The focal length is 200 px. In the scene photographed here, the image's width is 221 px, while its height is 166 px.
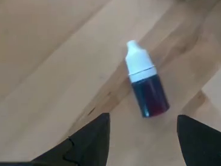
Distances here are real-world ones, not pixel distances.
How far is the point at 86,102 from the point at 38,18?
62 mm

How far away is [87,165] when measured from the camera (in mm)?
67

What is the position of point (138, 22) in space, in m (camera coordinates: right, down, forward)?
(0.019, -0.042, 0.135)

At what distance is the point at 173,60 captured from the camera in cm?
13.6

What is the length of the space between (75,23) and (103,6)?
0.022 m

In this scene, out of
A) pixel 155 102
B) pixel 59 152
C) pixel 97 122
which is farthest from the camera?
pixel 155 102

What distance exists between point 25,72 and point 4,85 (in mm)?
15

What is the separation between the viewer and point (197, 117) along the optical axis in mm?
137

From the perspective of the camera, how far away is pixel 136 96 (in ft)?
0.408

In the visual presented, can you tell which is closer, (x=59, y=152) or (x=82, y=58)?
(x=59, y=152)

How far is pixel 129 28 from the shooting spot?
0.442 feet

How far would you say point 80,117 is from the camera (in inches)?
5.23

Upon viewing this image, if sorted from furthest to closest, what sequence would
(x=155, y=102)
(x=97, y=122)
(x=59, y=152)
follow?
(x=155, y=102) > (x=97, y=122) > (x=59, y=152)

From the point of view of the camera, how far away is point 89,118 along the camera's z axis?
133 mm

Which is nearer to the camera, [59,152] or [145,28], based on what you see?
[59,152]

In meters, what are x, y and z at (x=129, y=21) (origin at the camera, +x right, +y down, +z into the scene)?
(0.013, -0.042, 0.135)

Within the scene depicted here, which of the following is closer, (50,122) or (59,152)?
(59,152)

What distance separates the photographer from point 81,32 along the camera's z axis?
0.436 ft

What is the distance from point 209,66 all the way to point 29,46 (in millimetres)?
125

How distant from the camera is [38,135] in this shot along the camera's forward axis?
13.1 centimetres

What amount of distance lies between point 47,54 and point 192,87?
10.2cm

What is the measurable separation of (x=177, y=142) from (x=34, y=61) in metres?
0.112

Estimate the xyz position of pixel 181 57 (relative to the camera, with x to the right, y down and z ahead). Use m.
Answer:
(0.051, -0.018, 0.137)
